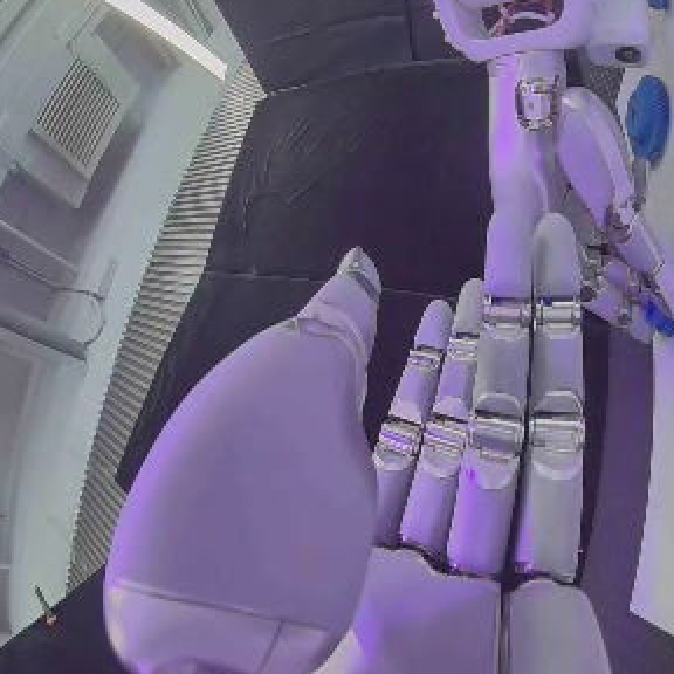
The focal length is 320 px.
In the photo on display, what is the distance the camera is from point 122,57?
1.609 metres

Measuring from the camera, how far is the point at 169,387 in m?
1.000

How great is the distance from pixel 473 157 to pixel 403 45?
1.756 ft

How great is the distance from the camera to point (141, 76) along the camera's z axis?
6.277ft

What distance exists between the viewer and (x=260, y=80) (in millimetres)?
1312

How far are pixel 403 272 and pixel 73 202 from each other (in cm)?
207.4

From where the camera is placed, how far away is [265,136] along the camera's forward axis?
1.222m

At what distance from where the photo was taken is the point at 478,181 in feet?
2.631

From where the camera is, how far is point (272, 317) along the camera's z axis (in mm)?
921

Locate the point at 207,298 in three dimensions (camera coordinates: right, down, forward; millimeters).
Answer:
(-456, -113, 1061)

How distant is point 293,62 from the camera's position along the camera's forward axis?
1.203m

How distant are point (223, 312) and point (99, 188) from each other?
1692 mm

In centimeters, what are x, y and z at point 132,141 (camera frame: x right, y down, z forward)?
(-144.9, -113.9, 184.6)

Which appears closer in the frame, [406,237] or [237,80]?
[406,237]

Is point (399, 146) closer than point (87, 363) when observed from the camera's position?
Yes

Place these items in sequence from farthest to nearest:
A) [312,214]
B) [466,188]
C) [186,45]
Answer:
[186,45], [312,214], [466,188]

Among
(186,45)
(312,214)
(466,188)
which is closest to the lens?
(466,188)

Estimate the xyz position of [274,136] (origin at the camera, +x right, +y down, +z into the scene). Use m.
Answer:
(-0.250, -0.658, 1.197)

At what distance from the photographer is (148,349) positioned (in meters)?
1.160

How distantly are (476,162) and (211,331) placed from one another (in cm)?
92.1

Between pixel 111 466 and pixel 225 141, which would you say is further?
pixel 225 141

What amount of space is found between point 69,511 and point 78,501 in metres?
0.116

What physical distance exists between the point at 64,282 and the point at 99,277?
0.435 metres
